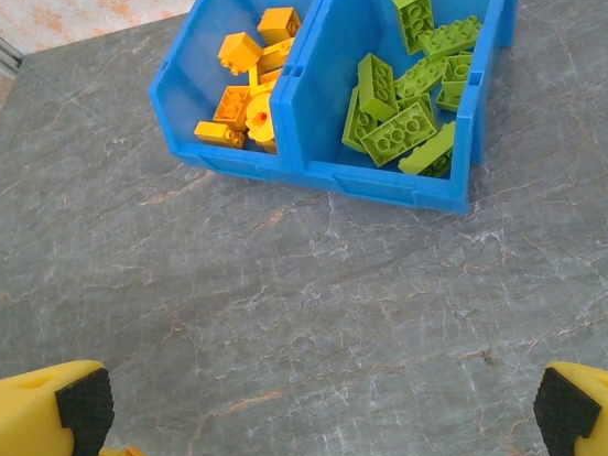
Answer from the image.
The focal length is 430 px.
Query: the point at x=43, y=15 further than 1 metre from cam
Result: no
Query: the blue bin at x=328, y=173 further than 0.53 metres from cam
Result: no
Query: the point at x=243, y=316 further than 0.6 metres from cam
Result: no
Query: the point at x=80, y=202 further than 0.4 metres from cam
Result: yes
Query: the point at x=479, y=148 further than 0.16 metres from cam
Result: yes
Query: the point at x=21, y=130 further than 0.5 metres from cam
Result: yes
